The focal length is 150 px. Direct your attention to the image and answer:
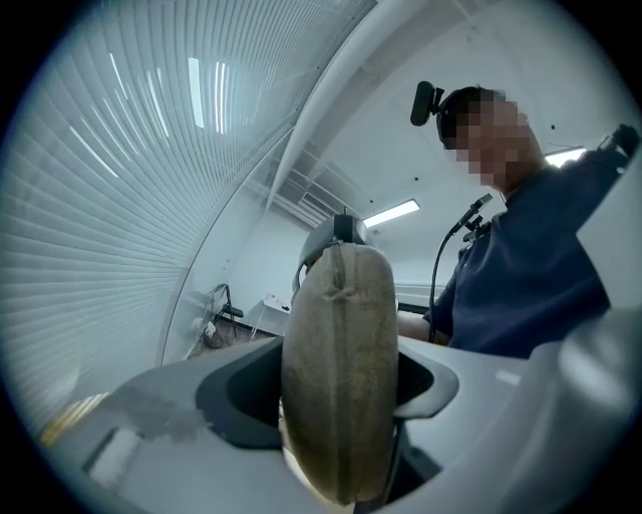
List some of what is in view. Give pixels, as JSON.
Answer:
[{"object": "tan glasses case", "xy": [338, 362]}]

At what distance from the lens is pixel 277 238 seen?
326.3cm

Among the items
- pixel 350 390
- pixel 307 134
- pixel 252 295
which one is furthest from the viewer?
pixel 252 295

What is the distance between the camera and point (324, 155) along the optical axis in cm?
230.3

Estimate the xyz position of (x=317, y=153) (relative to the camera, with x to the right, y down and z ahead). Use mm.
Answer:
(-152, -1901, 2314)

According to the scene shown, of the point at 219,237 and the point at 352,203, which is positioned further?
the point at 352,203

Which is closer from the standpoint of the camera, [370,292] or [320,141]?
[370,292]

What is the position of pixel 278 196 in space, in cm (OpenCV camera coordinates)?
(-97.6, -133.8, 287.6)

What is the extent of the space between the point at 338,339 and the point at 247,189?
50.36 inches

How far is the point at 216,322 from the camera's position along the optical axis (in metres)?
2.292

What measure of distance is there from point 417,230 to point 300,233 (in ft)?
9.021

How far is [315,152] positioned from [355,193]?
113.2 cm

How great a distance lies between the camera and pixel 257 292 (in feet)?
9.825

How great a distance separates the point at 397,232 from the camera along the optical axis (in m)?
3.480

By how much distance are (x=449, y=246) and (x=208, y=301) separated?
12.864 ft

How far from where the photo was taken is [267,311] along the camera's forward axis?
121.21 inches

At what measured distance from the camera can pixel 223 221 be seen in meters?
0.901

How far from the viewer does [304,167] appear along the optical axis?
2.717 metres
